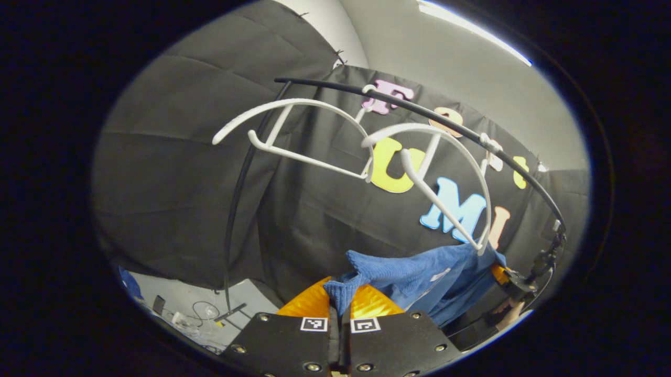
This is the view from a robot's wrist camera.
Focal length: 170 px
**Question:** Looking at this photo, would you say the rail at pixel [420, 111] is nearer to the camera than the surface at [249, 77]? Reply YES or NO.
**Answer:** YES

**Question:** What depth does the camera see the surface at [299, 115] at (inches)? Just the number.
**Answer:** 38.6

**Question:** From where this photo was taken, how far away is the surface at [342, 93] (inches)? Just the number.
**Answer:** 39.6

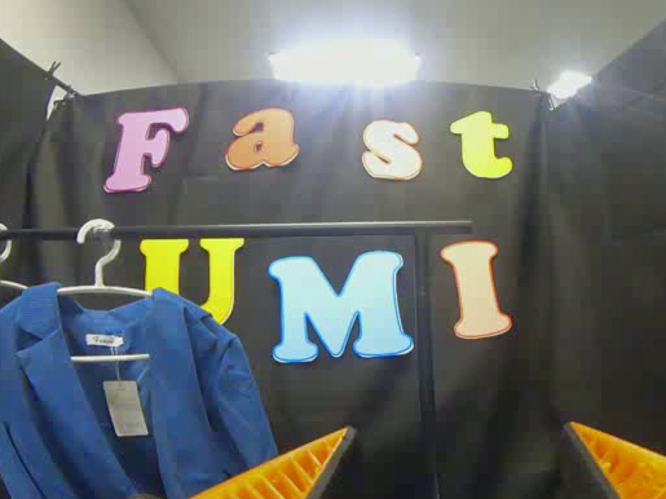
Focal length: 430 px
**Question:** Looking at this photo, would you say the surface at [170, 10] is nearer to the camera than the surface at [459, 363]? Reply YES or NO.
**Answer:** NO

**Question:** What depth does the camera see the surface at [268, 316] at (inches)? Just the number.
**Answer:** 40.6

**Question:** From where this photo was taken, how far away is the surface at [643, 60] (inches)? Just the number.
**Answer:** 27.7

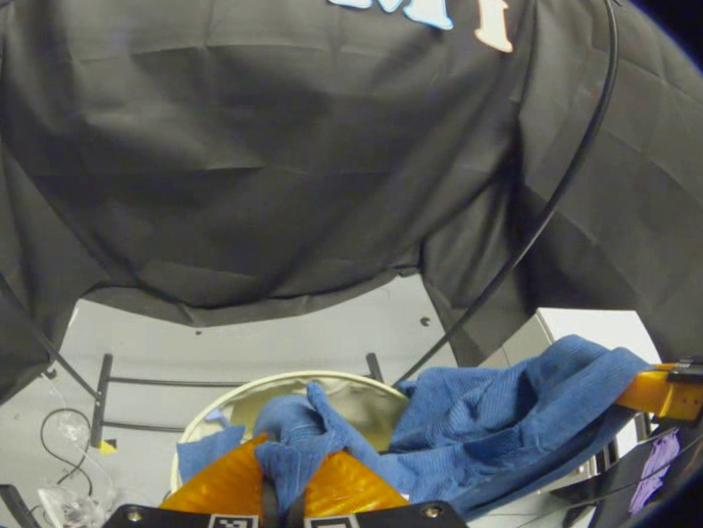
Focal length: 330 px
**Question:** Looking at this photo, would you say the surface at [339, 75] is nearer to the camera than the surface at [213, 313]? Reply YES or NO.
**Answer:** YES

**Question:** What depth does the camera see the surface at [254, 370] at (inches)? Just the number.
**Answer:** 34.0

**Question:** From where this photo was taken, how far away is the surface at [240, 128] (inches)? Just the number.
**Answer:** 22.6

